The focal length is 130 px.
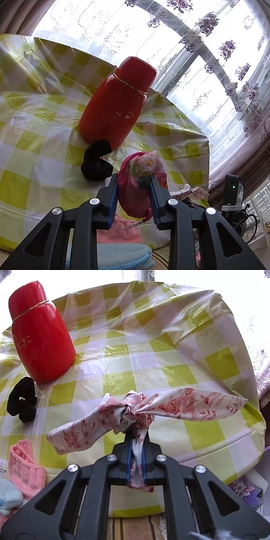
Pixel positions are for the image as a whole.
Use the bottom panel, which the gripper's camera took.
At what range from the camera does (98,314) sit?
0.364 m

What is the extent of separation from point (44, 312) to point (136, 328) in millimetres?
247

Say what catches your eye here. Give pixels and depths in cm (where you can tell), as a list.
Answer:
- pink towel (25,469)
- black scrunchie (23,402)
- red flask (41,336): 16.4 cm

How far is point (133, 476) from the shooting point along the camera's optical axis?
0.080 meters

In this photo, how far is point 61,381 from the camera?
232 mm

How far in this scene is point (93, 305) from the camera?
1.145 ft

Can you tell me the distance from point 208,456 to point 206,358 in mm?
177

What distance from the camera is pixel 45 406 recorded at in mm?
196

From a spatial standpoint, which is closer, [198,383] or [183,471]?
[183,471]

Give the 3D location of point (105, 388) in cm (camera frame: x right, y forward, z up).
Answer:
(-5.0, 21.2, 2.9)

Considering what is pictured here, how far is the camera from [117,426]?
0.106m

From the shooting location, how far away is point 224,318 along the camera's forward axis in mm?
153

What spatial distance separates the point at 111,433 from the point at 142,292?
0.482 m

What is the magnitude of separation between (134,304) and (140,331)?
0.486 ft

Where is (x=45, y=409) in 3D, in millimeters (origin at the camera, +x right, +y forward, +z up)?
(-164, 192, -11)

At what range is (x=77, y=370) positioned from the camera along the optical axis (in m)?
0.247

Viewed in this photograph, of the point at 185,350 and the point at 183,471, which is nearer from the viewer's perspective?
the point at 183,471

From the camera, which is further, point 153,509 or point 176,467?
point 153,509
